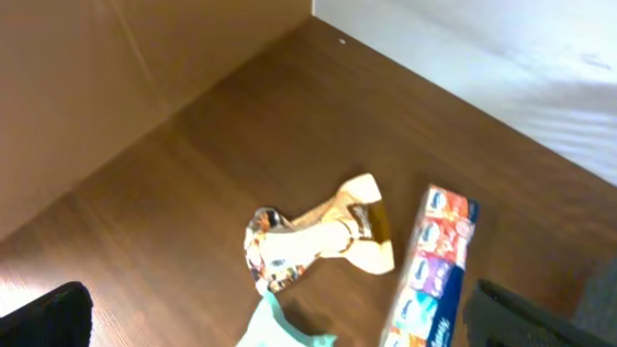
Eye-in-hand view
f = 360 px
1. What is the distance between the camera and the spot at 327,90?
Looks like 71.2 cm.
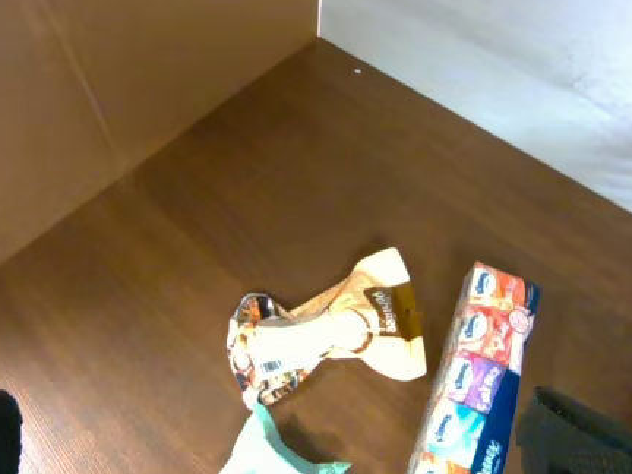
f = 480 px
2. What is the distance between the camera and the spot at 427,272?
Looks like 59.8 cm.
